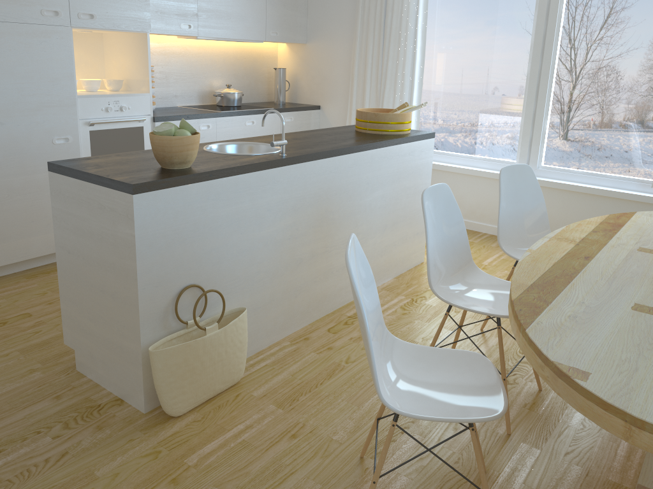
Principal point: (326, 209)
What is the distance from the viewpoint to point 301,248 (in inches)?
115

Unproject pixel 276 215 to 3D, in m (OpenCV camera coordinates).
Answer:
(-0.24, 0.03, 2.71)

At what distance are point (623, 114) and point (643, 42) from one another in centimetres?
51

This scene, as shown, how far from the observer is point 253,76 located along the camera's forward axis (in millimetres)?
5719

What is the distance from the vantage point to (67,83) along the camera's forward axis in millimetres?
3609

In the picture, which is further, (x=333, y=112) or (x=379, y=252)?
(x=333, y=112)

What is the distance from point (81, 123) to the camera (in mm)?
3751

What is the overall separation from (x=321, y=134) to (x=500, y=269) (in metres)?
1.64

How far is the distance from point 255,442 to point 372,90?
3743 millimetres

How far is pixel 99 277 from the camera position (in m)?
2.30

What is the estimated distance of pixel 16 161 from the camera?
11.3 ft

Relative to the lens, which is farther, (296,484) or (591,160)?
(591,160)

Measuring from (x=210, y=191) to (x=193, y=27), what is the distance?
2.68 m

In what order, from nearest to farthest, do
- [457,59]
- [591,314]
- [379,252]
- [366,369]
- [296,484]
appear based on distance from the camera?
1. [591,314]
2. [296,484]
3. [366,369]
4. [379,252]
5. [457,59]

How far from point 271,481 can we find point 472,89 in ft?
12.4

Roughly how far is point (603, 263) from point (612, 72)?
266cm

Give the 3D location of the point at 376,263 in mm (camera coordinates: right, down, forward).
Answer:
(317, 345, 3574)

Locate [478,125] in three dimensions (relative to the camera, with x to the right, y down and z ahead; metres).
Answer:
(1.31, -0.72, 4.86)

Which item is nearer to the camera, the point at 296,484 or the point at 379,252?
the point at 296,484

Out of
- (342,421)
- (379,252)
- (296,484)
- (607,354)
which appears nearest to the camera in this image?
(607,354)

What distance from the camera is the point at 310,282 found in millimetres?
3032

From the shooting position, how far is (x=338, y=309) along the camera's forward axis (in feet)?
10.8

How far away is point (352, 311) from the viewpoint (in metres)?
3.27
